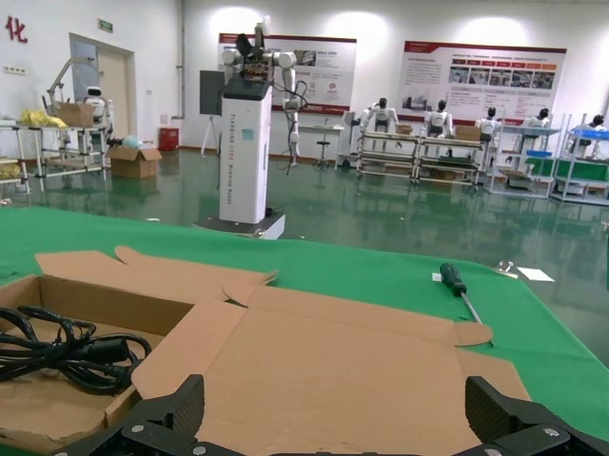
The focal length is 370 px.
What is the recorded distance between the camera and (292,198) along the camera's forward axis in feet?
15.188

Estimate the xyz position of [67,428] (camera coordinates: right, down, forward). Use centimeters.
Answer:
(-20.3, 16.9, 31.2)

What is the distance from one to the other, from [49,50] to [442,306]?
6.223m

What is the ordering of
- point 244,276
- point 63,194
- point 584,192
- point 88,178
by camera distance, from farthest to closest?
1. point 584,192
2. point 88,178
3. point 63,194
4. point 244,276

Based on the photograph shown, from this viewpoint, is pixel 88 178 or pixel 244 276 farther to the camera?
pixel 88 178

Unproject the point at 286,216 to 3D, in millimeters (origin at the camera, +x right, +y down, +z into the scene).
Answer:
(-204, -147, 3885)

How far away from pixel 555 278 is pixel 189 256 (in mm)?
3095

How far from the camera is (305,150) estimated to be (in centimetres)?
694.4

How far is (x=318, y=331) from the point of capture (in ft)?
1.296

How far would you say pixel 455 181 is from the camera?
6109 millimetres

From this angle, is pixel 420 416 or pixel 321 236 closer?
pixel 420 416

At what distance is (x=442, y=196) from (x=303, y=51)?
3.578m

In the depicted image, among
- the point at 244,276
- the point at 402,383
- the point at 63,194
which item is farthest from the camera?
the point at 63,194

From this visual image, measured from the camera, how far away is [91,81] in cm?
556.9

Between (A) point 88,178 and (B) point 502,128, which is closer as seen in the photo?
(A) point 88,178

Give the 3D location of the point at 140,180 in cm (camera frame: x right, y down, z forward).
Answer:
(-219.7, -65.3, 491.0)

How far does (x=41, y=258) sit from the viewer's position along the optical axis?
1.659 ft

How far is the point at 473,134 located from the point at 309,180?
9.284ft

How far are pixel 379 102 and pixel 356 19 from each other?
4.733 ft

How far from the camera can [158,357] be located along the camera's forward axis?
1.030 ft

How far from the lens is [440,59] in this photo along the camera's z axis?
244.64 inches

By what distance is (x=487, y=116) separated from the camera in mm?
6322

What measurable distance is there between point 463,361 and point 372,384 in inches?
4.34
